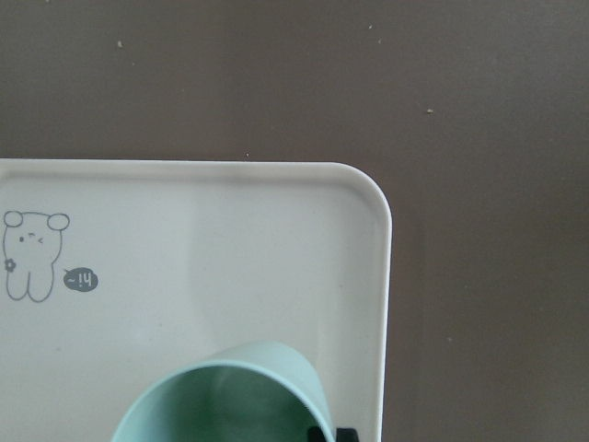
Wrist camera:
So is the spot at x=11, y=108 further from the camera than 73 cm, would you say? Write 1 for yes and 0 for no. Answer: 0
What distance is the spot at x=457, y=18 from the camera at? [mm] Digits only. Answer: 232
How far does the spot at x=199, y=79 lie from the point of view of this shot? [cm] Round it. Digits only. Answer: 28
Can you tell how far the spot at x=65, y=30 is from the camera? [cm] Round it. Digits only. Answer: 31
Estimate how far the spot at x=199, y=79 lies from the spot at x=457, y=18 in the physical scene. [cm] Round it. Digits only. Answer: 16
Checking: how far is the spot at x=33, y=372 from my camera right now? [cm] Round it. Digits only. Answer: 29
